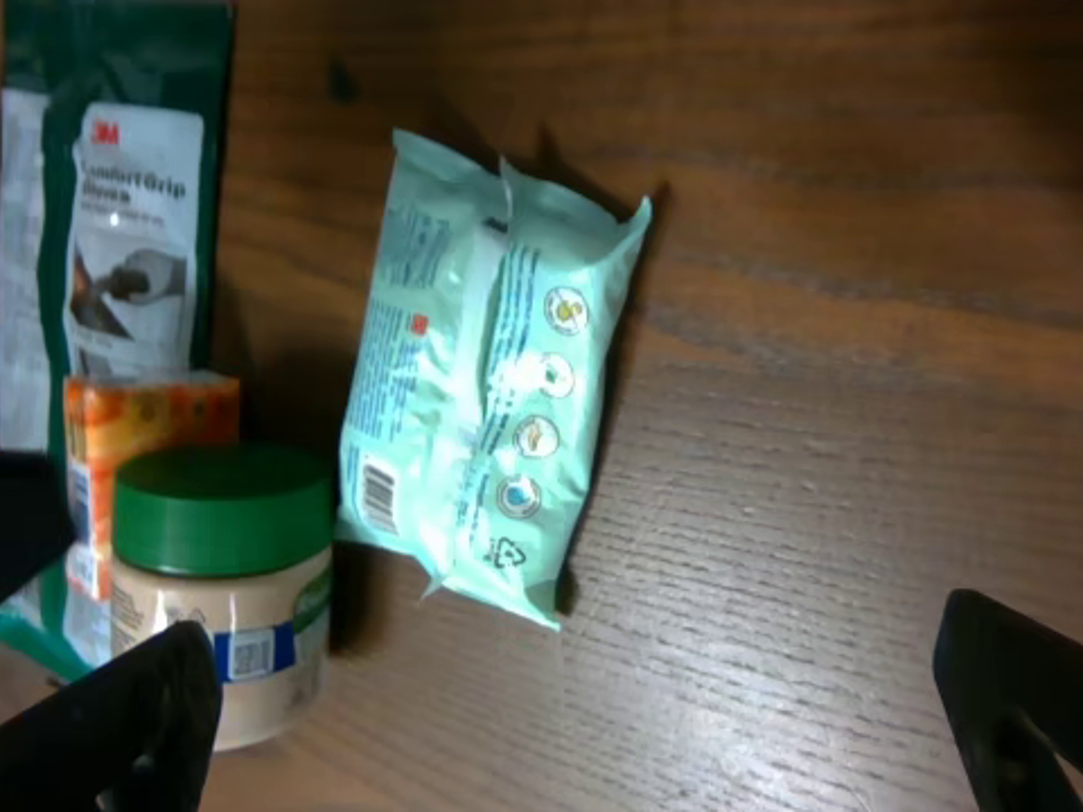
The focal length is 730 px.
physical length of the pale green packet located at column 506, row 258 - 12 centimeters.
